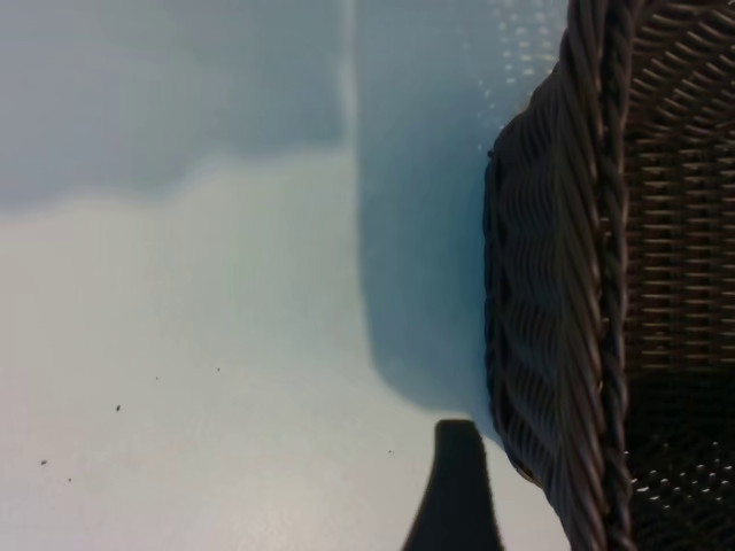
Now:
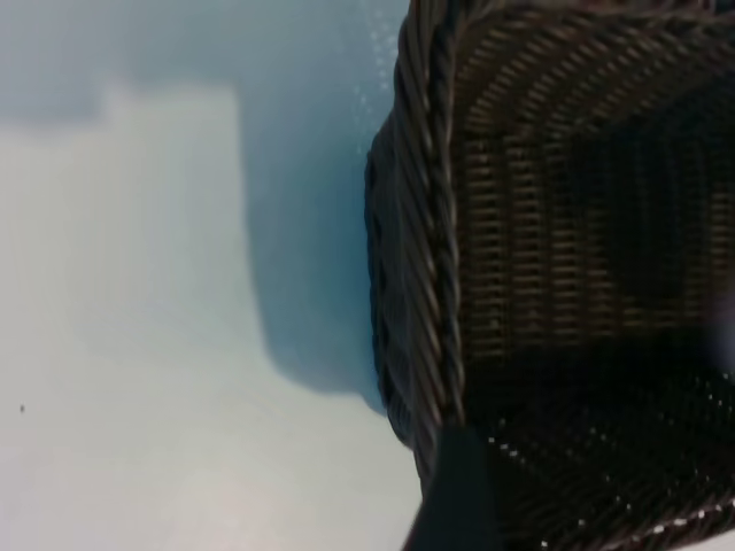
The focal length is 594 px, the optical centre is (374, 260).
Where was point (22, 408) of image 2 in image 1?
[118, 408]
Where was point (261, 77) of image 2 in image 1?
[384, 65]
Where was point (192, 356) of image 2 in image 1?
[297, 362]
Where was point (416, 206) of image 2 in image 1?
[581, 200]
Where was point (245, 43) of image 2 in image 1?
[370, 27]
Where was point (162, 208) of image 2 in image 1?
[276, 200]
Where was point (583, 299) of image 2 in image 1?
[718, 323]
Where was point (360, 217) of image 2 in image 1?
[477, 220]
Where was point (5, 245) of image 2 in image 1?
[117, 231]
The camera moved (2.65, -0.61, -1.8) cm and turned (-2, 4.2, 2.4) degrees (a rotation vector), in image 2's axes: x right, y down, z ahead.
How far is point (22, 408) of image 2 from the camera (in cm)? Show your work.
Same point in image 1: (118, 408)
Lens distortion: small
Without the rotation = (118, 408) rotated by (2, -4.2, -2.4) degrees = (73, 403)
Shift in x = 73 - 22 = 51 px
Pixels from centre = 73 - 374 = -301 px
Depth = (focal length × move right - pixels from centre × move ahead) / shift = (594 × 2.65 - (-301) × (-1.8)) / 51 = (1574.1 - 541.8) / 51 = 1032.3 / 51 = 20.2 cm
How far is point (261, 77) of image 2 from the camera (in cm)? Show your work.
Same point in image 1: (384, 65)
Lens distortion: small
Without the rotation = (384, 65) rotated by (2, -4.2, -2.4) degrees = (332, 42)
Shift in x = 332 - 261 = 71 px
Pixels from centre = 332 - 374 = -42 px
Depth = (focal length × move right - pixels from centre × move ahead) / shift = (594 × 2.65 - (-42) × (-1.8)) / 71 = (1574.1 - 75.6) / 71 = 1498.5 / 71 = 21.1 cm
